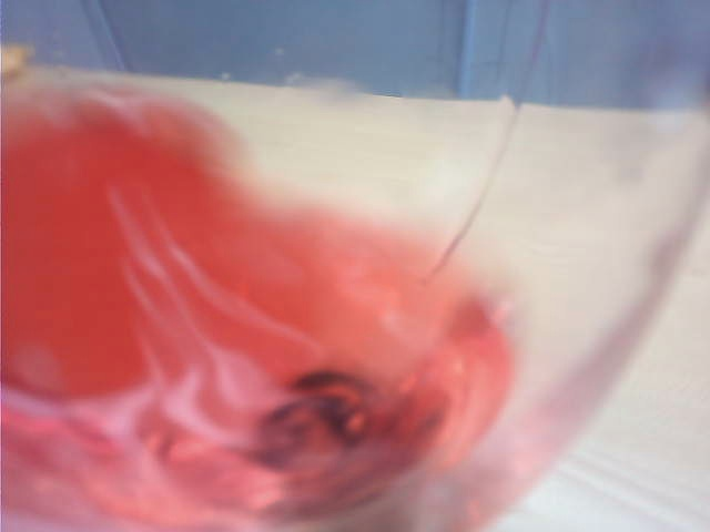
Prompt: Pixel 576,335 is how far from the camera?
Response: around 26.5 cm

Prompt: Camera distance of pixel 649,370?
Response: around 25.8 cm

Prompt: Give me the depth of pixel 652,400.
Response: around 24.5 cm

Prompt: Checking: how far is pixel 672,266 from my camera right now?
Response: around 31.5 cm

